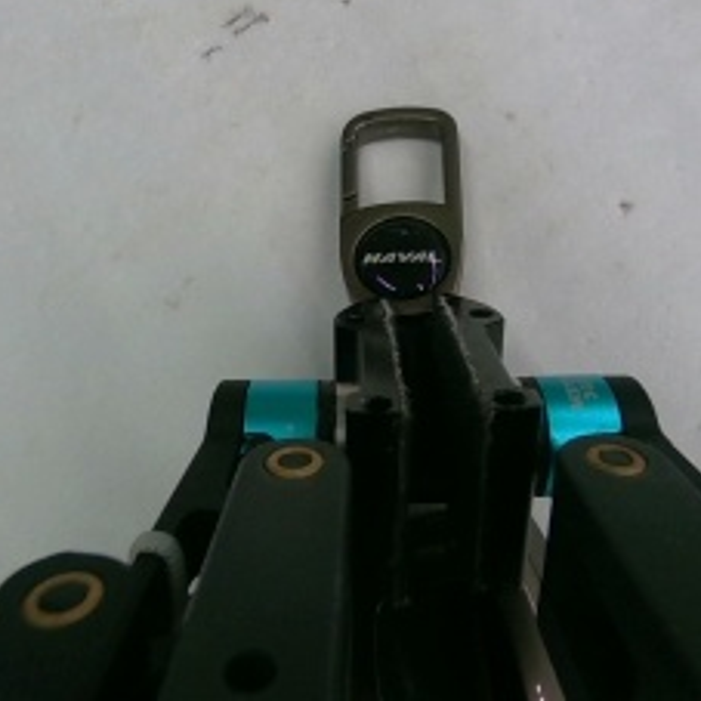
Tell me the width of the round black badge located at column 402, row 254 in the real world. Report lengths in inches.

roughly 0.5 in

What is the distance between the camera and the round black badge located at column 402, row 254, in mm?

roughly 96 mm

